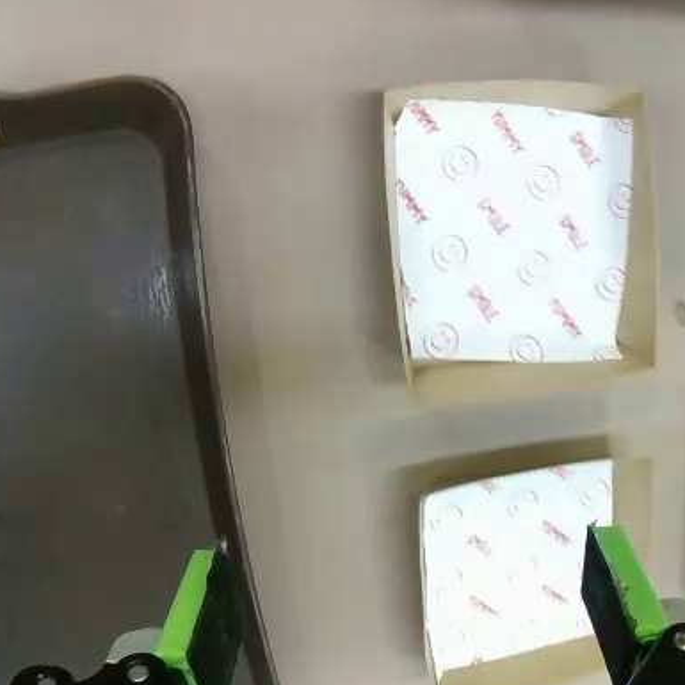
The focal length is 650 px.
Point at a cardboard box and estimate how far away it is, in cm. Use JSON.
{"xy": [440, 383], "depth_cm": 32.4}
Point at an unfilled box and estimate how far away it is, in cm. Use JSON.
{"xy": [543, 338], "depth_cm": 33.6}
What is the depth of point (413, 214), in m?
0.309
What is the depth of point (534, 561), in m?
0.361
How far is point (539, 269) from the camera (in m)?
0.329
